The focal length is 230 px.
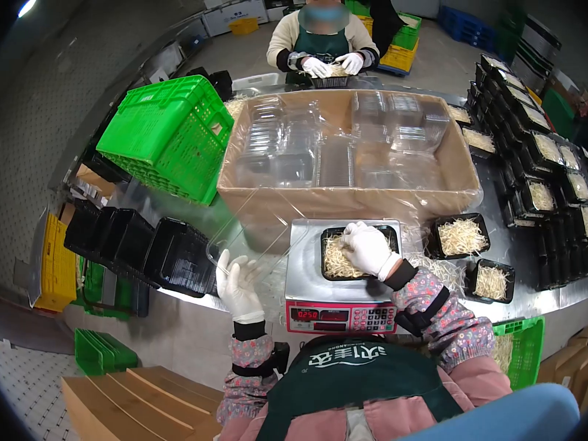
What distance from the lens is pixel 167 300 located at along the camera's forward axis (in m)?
1.392

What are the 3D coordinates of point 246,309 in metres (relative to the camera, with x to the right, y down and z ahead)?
(-0.082, 0.153, 0.364)

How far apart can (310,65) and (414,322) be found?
3.053 feet

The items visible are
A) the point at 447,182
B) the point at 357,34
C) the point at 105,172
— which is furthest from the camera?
the point at 105,172

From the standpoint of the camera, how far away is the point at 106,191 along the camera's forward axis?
105.4cm

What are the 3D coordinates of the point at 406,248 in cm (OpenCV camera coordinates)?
(34.2, 8.6, 62.4)

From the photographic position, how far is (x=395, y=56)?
179.0cm

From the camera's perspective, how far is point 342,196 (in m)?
0.539

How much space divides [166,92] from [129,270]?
1.912 feet

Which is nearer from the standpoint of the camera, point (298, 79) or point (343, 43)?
point (343, 43)

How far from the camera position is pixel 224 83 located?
1051 millimetres

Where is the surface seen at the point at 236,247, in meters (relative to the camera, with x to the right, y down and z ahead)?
(-0.188, 0.088, 0.718)

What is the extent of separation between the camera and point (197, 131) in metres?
0.644

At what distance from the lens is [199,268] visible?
580 mm

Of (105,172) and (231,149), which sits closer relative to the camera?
(231,149)

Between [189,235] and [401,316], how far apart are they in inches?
20.40

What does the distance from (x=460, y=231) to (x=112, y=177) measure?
1.492 metres

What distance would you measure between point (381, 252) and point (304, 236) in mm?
241

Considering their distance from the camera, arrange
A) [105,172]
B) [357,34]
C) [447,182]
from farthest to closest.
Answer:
[105,172] > [357,34] > [447,182]

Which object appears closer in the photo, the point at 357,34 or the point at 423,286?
the point at 423,286

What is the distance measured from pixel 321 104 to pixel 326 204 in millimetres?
431

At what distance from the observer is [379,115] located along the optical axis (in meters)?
0.652

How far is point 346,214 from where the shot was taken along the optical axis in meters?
0.611
